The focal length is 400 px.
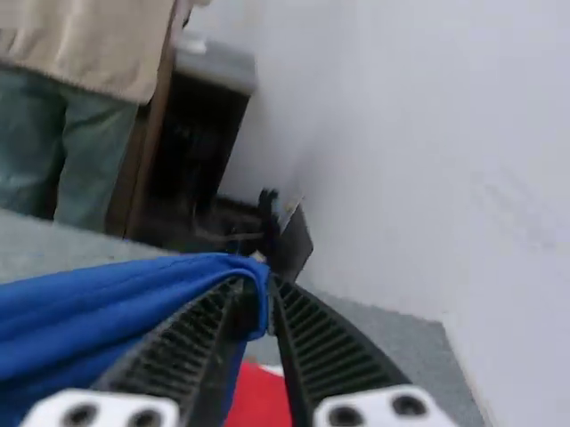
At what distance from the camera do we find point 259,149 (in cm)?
175.0

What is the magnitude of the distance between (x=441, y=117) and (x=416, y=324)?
16.18 inches

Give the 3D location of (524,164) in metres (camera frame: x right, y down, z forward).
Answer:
(0.360, -0.066, 0.599)

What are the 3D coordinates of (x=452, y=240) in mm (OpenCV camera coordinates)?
(299, 55, 704)

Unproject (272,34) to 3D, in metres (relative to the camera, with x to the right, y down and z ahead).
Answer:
(-0.029, -0.625, 1.447)

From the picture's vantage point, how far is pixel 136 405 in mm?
72

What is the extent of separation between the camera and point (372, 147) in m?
1.050

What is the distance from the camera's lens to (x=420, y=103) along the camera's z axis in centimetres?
88.1

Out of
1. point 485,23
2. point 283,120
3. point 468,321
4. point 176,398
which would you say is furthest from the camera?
point 283,120

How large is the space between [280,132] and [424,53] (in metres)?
0.814

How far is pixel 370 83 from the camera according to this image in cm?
112.7

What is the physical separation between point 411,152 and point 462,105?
5.99 inches

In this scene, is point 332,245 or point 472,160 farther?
point 332,245

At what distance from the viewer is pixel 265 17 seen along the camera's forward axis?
1.415 metres

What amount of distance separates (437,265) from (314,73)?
0.986 metres

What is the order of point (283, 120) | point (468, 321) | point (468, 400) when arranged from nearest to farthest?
1. point (468, 400)
2. point (468, 321)
3. point (283, 120)

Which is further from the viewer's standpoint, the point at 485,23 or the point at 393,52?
the point at 393,52

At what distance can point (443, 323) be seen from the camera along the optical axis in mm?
672

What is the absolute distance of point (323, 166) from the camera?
52.65 inches

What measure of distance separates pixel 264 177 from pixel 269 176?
0.070ft

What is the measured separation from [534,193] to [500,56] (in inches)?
10.21

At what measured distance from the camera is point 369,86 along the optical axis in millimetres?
1129

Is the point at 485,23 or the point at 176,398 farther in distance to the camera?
the point at 485,23
